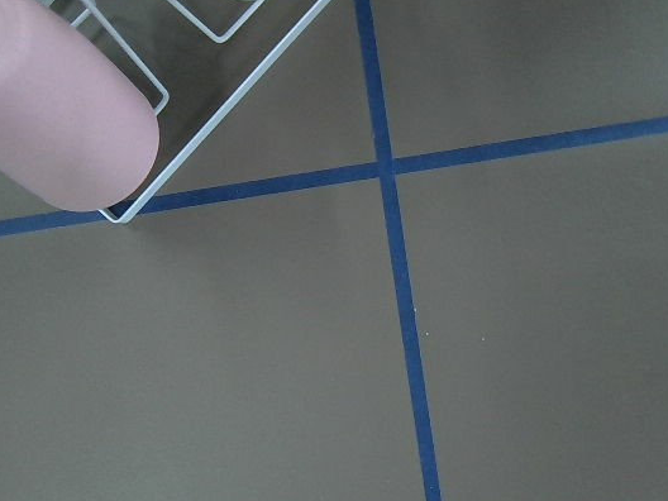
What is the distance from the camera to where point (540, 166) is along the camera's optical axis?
36.6 cm

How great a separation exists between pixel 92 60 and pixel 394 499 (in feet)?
0.993

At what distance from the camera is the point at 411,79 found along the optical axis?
0.367 meters

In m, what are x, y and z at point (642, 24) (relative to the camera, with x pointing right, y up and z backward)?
(0.186, 0.136, -0.364)

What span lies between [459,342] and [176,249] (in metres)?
0.188

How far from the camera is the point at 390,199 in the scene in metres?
0.369

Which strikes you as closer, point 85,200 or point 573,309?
point 85,200

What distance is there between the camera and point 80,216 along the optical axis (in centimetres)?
37.2

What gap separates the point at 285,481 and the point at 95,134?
0.787 feet

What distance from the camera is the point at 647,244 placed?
1.200 ft

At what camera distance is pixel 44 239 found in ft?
1.223

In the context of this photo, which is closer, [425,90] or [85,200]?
[85,200]

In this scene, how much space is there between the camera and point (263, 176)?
370mm

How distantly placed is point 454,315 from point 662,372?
133mm

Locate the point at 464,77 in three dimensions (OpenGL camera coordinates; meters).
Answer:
(0.080, 0.106, -0.367)

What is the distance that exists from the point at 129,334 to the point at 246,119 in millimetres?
155

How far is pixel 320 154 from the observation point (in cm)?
36.9

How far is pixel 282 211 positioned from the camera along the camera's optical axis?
37.0cm

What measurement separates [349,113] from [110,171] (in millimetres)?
152

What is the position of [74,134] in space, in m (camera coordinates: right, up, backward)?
(-0.112, 0.050, -0.254)

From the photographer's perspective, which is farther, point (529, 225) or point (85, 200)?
point (529, 225)
